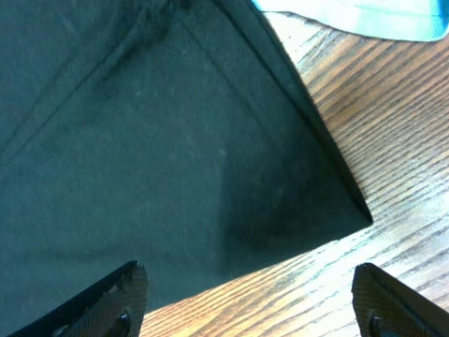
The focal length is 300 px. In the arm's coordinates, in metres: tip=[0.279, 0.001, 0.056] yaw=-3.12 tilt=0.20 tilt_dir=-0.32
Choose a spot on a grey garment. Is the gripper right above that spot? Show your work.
Grey garment: at (144, 150)
Where the gripper would land: (273, 190)
Error right in the picture ≈ -0.070 m
Error up in the picture ≈ 0.017 m
Picture right, in the arm's axes = (cos(yaw), sin(yaw)) = (cos(-3.12), sin(-3.12)) = (-1.000, -0.022)
Picture up, in the arm's axes = (-sin(yaw), cos(yaw)) = (0.022, -1.000)
Move = error right · picture right + error up · picture up = -0.070 · (-1.000, -0.022) + 0.017 · (0.022, -1.000) = (0.070, -0.015) m
New position = tip + move = (0.279, 0.001) + (0.070, -0.015) = (0.349, -0.014) m
Distance to move = √(0.070² + (-0.015)²) = 0.072 m
Lined up (within 0.02 m)? 0.072 ≥ 0.02, so no
